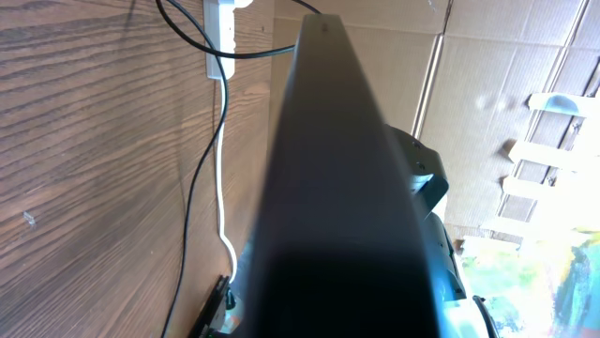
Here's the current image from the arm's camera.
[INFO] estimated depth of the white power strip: 0.41m
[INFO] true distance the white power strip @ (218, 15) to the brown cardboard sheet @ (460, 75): 0.66m
